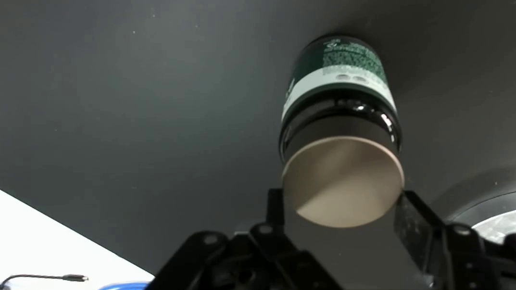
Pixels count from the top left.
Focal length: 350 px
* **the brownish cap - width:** 2.0 inches
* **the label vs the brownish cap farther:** The label
